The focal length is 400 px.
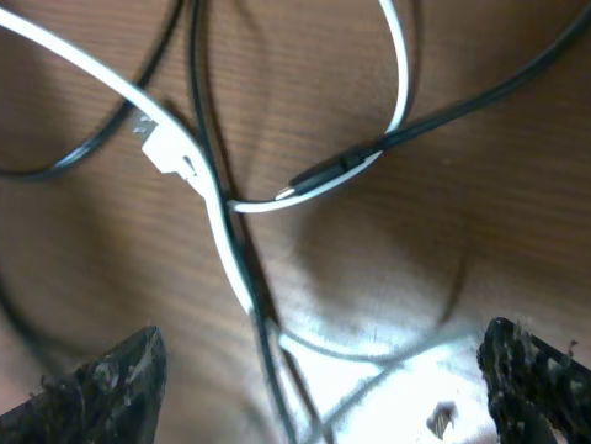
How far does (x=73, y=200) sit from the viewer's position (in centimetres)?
18.4

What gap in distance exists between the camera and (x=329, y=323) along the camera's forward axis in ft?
0.474

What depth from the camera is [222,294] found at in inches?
6.27

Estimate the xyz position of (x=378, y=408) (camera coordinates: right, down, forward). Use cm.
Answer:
(2.9, 6.6, 13.9)

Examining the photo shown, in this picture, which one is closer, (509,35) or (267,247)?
(509,35)

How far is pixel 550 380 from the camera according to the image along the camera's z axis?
7.0 cm

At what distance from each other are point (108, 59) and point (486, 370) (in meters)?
0.185

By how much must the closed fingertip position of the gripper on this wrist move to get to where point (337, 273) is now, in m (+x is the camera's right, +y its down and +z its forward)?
(0.011, -0.016, 0.048)

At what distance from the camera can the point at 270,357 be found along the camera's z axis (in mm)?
153

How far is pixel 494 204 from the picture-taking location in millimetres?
125

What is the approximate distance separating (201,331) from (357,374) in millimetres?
64

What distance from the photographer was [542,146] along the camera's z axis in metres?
0.120

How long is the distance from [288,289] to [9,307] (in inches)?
5.72

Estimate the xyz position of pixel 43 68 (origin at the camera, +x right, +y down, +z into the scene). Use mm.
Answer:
(-116, -71, 189)

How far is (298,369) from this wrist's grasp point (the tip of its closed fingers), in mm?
58

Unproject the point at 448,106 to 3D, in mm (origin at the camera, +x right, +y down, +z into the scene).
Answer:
(51, -38, 130)

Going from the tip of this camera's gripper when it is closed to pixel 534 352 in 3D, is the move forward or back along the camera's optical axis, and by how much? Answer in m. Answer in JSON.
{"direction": "back", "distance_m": 0.017}

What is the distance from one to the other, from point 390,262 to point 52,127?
0.537 ft

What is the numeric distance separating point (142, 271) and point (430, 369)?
12.0cm

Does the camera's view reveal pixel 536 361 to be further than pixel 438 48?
No

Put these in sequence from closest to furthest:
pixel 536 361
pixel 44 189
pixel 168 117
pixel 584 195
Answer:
pixel 536 361
pixel 584 195
pixel 168 117
pixel 44 189

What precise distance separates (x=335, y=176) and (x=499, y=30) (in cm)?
7.1

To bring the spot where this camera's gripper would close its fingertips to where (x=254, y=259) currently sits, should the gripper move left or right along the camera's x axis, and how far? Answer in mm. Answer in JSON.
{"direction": "left", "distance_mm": 20}

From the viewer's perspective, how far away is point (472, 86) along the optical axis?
127 millimetres

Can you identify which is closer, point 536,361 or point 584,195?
point 536,361

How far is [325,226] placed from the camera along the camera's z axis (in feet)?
0.474

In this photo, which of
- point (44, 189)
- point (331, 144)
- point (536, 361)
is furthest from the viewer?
point (44, 189)
